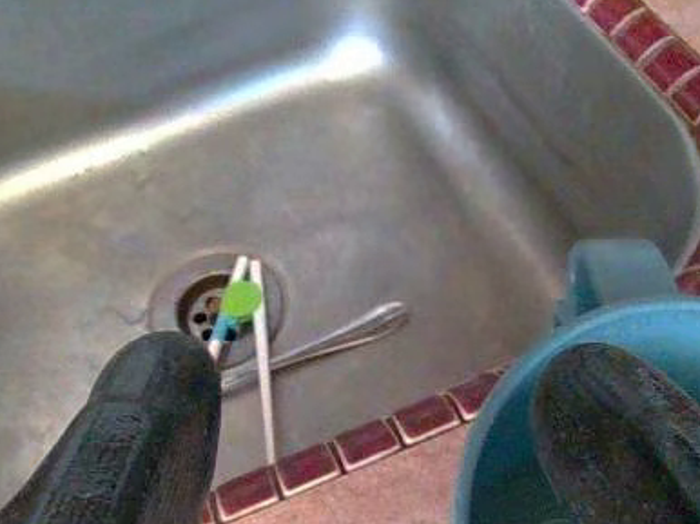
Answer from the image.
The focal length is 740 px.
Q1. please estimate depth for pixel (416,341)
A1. 41.1 cm

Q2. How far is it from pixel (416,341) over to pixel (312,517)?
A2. 21.6 cm

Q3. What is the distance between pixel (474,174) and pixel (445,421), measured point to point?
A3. 26.7 cm

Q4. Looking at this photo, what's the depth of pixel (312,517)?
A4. 20.2 cm

